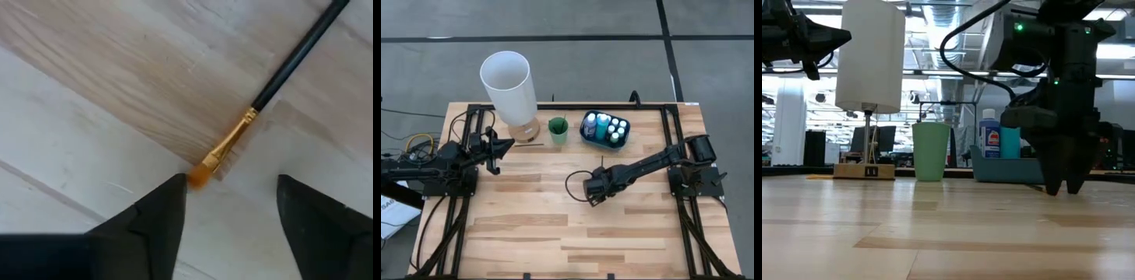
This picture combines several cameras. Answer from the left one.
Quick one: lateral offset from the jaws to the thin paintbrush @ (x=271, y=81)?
The horizontal offset in the image from the tool tip to the thin paintbrush @ (x=271, y=81) is 1.3 centimeters to the right.
